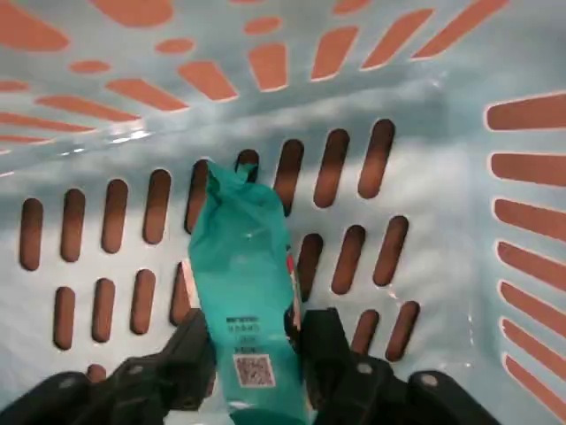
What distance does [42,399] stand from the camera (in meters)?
0.084

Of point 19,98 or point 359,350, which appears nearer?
point 19,98

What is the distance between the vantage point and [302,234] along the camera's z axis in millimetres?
171

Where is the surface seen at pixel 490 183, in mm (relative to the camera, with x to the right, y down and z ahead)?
(89, -14, 148)

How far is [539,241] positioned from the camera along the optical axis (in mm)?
128

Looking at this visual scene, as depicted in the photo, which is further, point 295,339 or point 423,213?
point 423,213

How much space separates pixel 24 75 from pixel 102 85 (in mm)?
18

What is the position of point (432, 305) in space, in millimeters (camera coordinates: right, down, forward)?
(78, 48, 181)

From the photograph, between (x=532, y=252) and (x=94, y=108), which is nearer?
(x=94, y=108)

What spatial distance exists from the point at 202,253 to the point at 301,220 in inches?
2.83

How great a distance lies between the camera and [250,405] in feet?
0.391

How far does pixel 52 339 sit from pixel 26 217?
68mm

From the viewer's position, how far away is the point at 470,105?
14.5 cm

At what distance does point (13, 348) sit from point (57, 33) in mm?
195

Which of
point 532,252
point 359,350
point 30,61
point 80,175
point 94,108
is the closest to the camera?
point 30,61

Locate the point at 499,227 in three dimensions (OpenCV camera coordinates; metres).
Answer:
(0.093, 0.005, 0.148)

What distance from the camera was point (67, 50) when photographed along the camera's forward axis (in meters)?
0.064

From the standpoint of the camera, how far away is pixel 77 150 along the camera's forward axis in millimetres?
161

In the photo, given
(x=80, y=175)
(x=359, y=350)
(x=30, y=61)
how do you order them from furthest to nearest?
1. (x=359, y=350)
2. (x=80, y=175)
3. (x=30, y=61)

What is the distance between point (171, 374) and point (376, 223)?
0.372 feet

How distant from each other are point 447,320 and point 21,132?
21.1 centimetres

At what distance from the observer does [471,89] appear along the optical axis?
0.459ft

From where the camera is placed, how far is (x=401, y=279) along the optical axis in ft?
0.582
